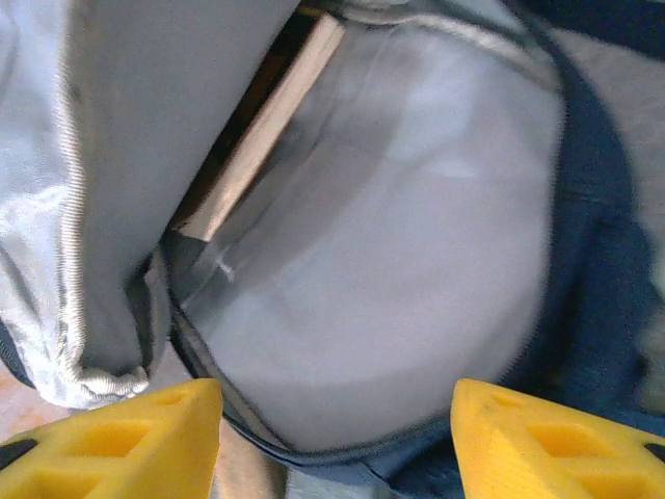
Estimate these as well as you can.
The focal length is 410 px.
1. Where along the depth axis is point (x=489, y=399), counting from the camera? Answer in a sentence.
Point (x=489, y=399) appears at a camera distance of 8.0 centimeters.
2. Estimate the depth separation of point (x=209, y=417) relative to point (x=546, y=469). Answer in a sentence.
From the camera, point (x=209, y=417) is more distant than point (x=546, y=469) by 2.7 centimeters.
3. Depth to point (x=153, y=460), please. Answer in a sentence.
The scene depth at point (x=153, y=460) is 6.3 centimeters.
4. I'd like the distance from the camera to point (x=18, y=453). Answer in a sentence.
The distance from the camera to point (x=18, y=453) is 6.1 centimeters.
